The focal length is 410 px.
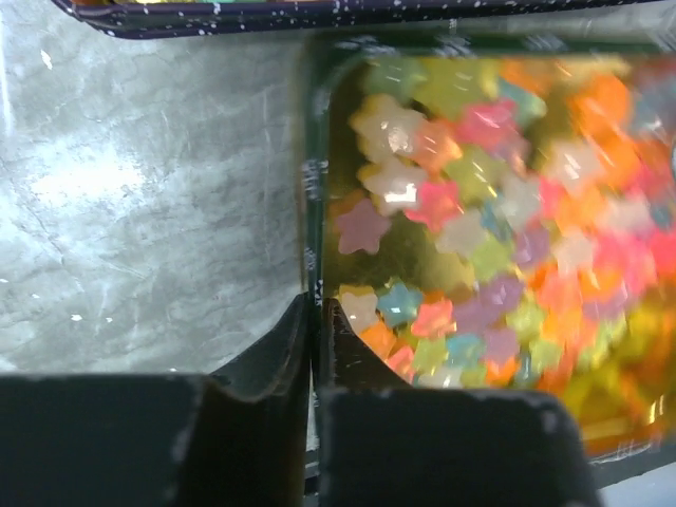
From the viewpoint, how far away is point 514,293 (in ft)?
0.613

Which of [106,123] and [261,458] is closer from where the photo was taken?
[261,458]

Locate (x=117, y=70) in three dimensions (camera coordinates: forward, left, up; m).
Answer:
(0.120, 0.064, 0.054)

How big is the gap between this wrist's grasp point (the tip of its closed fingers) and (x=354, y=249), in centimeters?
2.5

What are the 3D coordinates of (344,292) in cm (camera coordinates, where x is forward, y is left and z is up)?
(16.8, -0.3, -1.4)

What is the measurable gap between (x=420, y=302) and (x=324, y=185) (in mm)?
70

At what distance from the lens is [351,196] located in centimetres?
14.7

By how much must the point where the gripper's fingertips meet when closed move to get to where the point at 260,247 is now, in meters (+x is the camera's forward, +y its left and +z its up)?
(0.011, 0.024, 0.021)

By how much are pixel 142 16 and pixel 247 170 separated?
0.074 m

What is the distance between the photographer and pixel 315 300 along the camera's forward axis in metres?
0.136

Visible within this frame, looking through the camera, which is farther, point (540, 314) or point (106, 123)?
point (540, 314)

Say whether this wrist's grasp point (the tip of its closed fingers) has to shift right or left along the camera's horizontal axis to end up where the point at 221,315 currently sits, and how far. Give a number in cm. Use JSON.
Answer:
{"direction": "left", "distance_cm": 4.2}

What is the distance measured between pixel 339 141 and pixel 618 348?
0.584ft

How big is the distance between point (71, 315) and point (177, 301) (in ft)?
0.126

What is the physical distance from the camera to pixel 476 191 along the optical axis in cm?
15.8

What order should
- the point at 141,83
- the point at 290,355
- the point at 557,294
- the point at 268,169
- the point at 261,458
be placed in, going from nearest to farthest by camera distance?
the point at 261,458 < the point at 290,355 < the point at 141,83 < the point at 268,169 < the point at 557,294

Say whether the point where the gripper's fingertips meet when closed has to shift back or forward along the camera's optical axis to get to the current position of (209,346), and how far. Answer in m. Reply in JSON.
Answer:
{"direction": "forward", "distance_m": 0.028}

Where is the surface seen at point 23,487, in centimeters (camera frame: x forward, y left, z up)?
(2.9, 2.2, -1.7)

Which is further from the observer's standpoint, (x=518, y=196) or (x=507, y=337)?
(x=507, y=337)

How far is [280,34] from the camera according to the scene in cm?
12.6

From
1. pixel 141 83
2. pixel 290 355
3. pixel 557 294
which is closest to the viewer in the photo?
pixel 290 355

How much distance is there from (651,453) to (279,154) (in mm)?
392

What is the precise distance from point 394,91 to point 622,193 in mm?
112

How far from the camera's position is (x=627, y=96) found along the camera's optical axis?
0.151 metres

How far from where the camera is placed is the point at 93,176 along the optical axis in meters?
0.132

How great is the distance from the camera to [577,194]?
16.9 cm

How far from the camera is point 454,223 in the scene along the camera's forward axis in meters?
0.163
